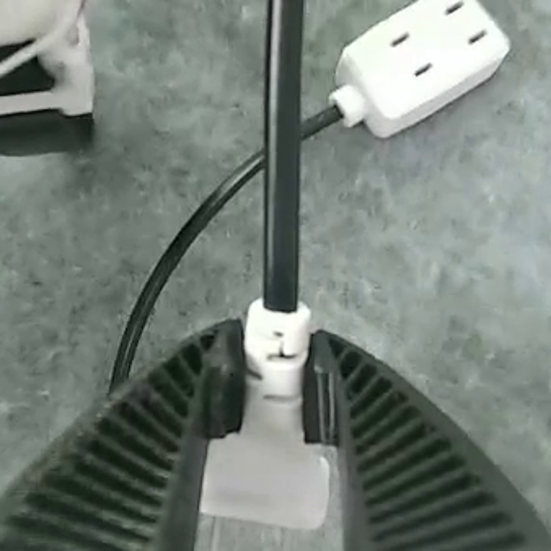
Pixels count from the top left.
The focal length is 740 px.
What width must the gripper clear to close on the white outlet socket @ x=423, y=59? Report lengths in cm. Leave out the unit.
3.2
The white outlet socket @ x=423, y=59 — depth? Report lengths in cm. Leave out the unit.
22.4
